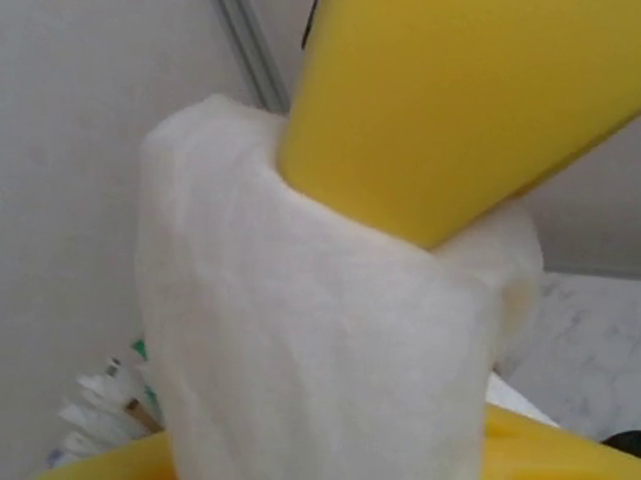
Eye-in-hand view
Which one is less deep in the scene, the spot at pixel 57,280 or the spot at pixel 534,182?
1. the spot at pixel 534,182 2. the spot at pixel 57,280
1.
